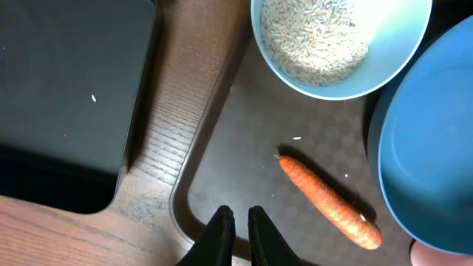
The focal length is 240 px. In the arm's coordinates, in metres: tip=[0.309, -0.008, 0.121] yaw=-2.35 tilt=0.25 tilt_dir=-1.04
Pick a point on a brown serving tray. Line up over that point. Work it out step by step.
Brown serving tray: at (236, 140)
Spot straight below the gripper: (228, 140)
Error right in the image ≈ 0.008 m
Error up in the image ≈ -0.001 m
Image right, in the arm's axes = (cos(yaw), sin(yaw)) = (cos(-2.35), sin(-2.35)) = (-0.703, -0.711)
Image up, in the arm's axes = (-sin(yaw), cos(yaw)) = (0.711, -0.703)
Move = error right · image right + error up · image up = 0.008 · (-0.703, -0.711) + (-0.001) · (0.711, -0.703) = (-0.006, -0.005) m
Goal = tip + move = (0.309, -0.008) + (-0.006, -0.005) = (0.303, -0.013) m
Length of the move = √((-0.006)² + (-0.005)²) = 0.008 m
Lined up before moving (within 0.02 m)? 0.008 < 0.02, so yes
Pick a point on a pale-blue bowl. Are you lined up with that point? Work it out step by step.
Pale-blue bowl: at (392, 44)
Spot straight below the gripper: (228, 140)
Error right in the image ≈ 0.121 m
Error up in the image ≈ 0.081 m
Image right, in the arm's axes = (cos(yaw), sin(yaw)) = (cos(-2.35), sin(-2.35)) = (-0.703, -0.711)
Image up, in the arm's axes = (-sin(yaw), cos(yaw)) = (0.711, -0.703)
Move = error right · image right + error up · image up = 0.121 · (-0.703, -0.711) + 0.081 · (0.711, -0.703) = (-0.027, -0.143) m
Goal = tip + move = (0.309, -0.008) + (-0.027, -0.143) = (0.282, -0.151) m
Length of the move = √((-0.027)² + (-0.143)²) = 0.146 m
Lined up (within 0.02 m)? 0.146 ≥ 0.02, so no
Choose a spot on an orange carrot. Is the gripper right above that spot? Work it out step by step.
Orange carrot: at (329, 201)
Spot straight below the gripper: (228, 140)
Error right in the image ≈ 0.089 m
Error up in the image ≈ -0.052 m
Image right, in the arm's axes = (cos(yaw), sin(yaw)) = (cos(-2.35), sin(-2.35)) = (-0.703, -0.711)
Image up, in the arm's axes = (-sin(yaw), cos(yaw)) = (0.711, -0.703)
Move = error right · image right + error up · image up = 0.089 · (-0.703, -0.711) + (-0.052) · (0.711, -0.703) = (-0.100, -0.027) m
Goal = tip + move = (0.309, -0.008) + (-0.100, -0.027) = (0.209, -0.035) m
Length of the move = √((-0.100)² + (-0.027)²) = 0.104 m
Lined up (within 0.02 m)? 0.104 ≥ 0.02, so no
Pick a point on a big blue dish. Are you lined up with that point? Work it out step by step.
Big blue dish: at (436, 148)
Spot straight below the gripper: (228, 140)
Error right in the image ≈ 0.201 m
Error up in the image ≈ -0.010 m
Image right, in the arm's axes = (cos(yaw), sin(yaw)) = (cos(-2.35), sin(-2.35)) = (-0.703, -0.711)
Image up, in the arm's axes = (-sin(yaw), cos(yaw)) = (0.711, -0.703)
Move = error right · image right + error up · image up = 0.201 · (-0.703, -0.711) + (-0.010) · (0.711, -0.703) = (-0.148, -0.136) m
Goal = tip + move = (0.309, -0.008) + (-0.148, -0.136) = (0.161, -0.144) m
Length of the move = √((-0.148)² + (-0.136)²) = 0.201 m
Lined up (within 0.02 m)? 0.201 ≥ 0.02, so no
